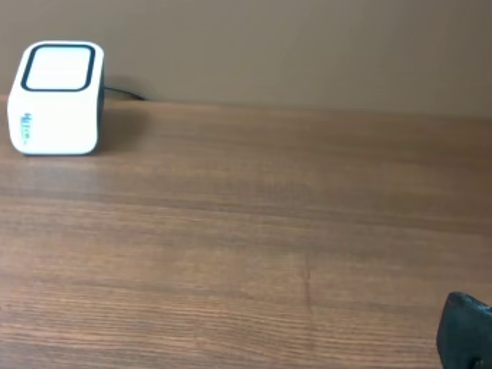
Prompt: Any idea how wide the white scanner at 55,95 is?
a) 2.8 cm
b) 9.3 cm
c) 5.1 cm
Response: b)

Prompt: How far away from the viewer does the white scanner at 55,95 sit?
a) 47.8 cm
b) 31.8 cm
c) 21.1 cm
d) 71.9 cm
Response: a)

